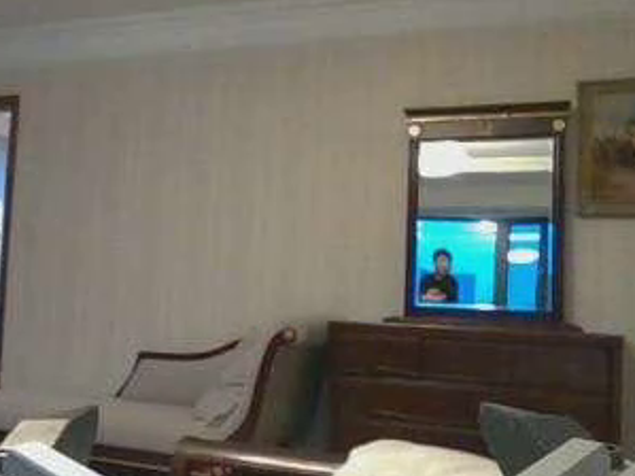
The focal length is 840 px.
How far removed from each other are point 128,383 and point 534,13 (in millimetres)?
2659

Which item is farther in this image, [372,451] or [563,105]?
[563,105]

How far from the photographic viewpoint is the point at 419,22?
4026 millimetres

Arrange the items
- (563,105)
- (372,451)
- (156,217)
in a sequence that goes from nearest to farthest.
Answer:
(372,451) → (563,105) → (156,217)

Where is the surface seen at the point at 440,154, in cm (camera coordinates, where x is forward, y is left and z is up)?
(391.4, -55.7, 38.6)

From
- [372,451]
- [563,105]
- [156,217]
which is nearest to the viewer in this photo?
[372,451]

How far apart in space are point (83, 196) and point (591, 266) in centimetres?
261.4

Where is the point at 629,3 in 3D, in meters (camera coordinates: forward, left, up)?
(3.747, -1.349, 1.022)

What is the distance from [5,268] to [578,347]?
10.196 feet

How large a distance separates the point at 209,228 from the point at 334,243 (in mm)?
674

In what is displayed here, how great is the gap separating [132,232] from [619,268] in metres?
2.387

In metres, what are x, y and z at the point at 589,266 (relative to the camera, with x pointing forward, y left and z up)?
(3.713, -1.160, -0.123)

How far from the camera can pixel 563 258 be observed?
374.2cm

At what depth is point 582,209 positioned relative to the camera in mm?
3733

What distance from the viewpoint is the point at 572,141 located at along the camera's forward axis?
377.2cm

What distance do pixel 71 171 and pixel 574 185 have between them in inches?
103.28

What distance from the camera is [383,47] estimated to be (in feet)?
13.360

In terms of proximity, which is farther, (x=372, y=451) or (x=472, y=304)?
(x=472, y=304)

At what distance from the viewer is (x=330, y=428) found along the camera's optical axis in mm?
3520

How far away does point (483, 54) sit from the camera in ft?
12.869

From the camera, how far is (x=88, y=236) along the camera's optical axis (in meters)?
4.500

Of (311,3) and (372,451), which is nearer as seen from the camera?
(372,451)

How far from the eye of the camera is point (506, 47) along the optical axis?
3.891 meters
